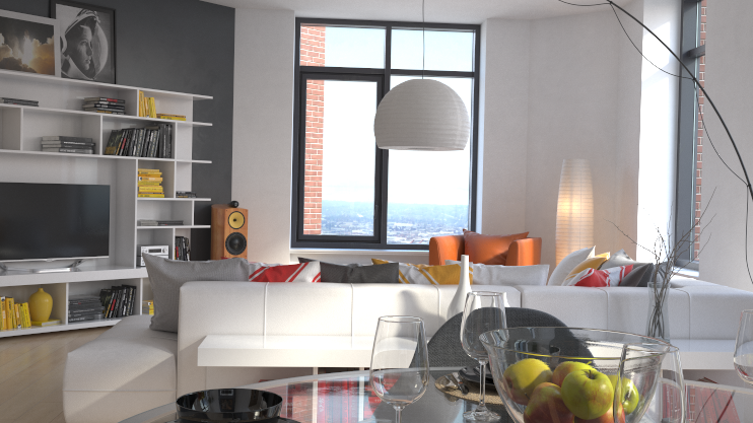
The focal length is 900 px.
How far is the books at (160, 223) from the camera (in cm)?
817.3
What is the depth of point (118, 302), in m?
7.693
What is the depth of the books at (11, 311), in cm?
698.1
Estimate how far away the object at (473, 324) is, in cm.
160.8
